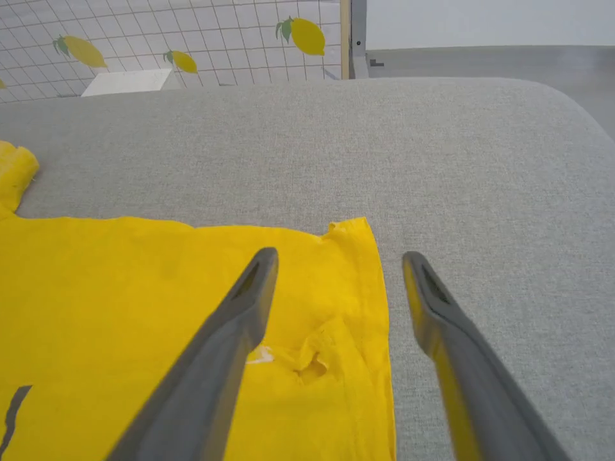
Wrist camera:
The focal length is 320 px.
i need the depth for the table at (494, 193) -> 0.261 m
Compute the depth of the surface at (440, 156) in camera coordinates. -> 0.290 m
Could you tell me how far apart the surface at (248, 193) and the table at (494, 193) really are? -> 0.212 m
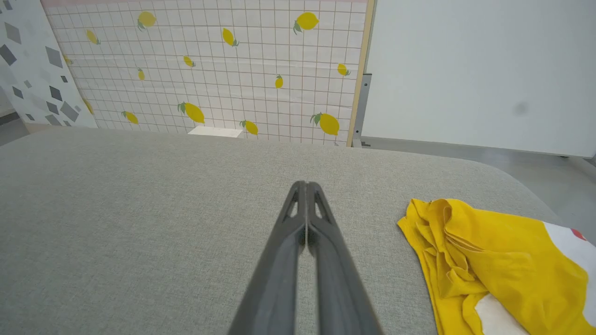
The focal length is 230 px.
i need the depth for the garment at (493, 265) -> 0.197 m
Compute the depth of the surface at (455, 59) in camera coordinates. -> 0.894 m
Could you tell me how far apart the garment at (493, 265) and the surface at (474, 231) really are? -> 0.038 m
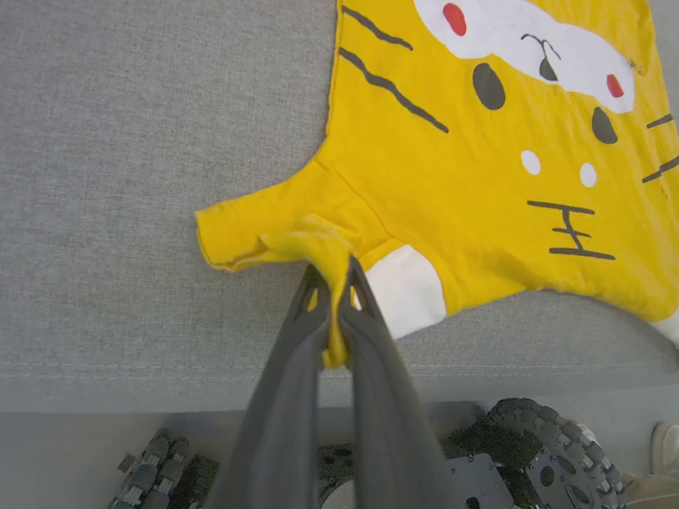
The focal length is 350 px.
i need the depth for the garment at (473, 184) -> 0.218 m
Compute the depth of the surface at (6, 326) in camera coordinates. -> 0.146 m
Could you tell me how far apart the surface at (151, 89) and the garment at (473, 184) really are? -> 0.191 m
